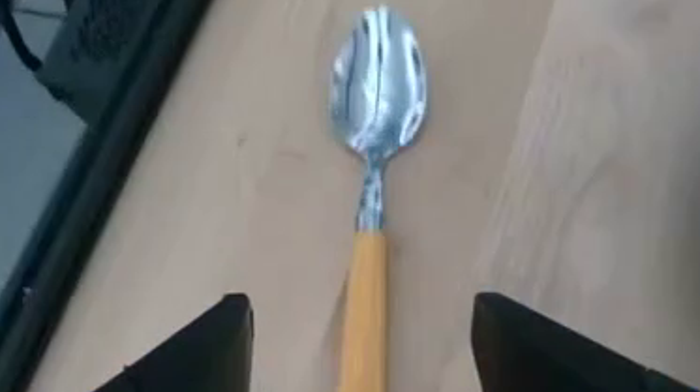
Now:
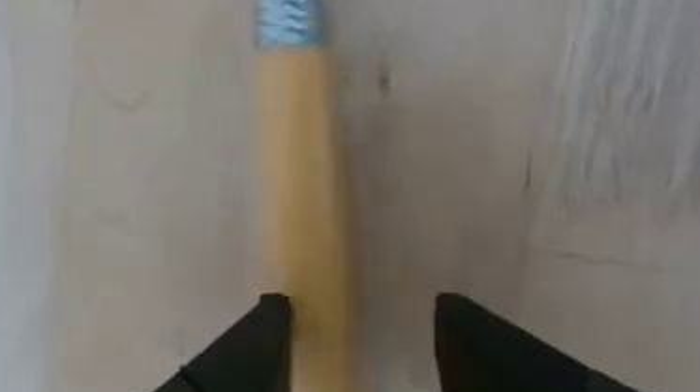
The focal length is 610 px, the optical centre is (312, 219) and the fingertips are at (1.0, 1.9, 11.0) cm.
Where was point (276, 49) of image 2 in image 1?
[364, 231]
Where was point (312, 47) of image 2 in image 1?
[378, 231]
